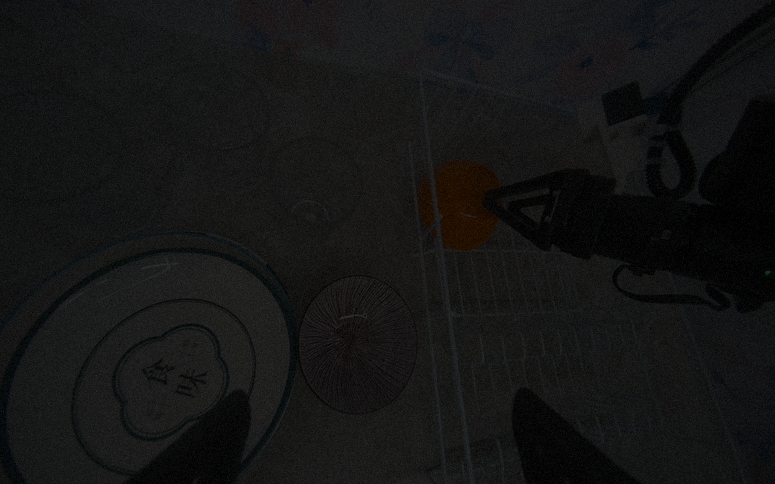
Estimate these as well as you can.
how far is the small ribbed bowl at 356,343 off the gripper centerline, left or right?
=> 2.4cm to the left
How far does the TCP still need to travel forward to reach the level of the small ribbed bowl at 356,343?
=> 15.8cm
